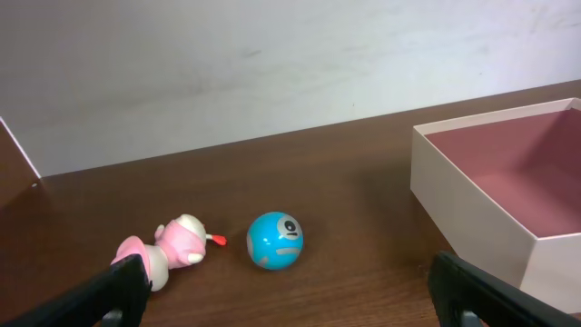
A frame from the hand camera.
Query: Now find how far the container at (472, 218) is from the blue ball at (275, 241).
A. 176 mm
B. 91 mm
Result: A. 176 mm
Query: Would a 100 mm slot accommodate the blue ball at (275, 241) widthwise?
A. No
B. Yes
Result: B. Yes
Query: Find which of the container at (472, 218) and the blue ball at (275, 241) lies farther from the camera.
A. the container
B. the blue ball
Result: B. the blue ball
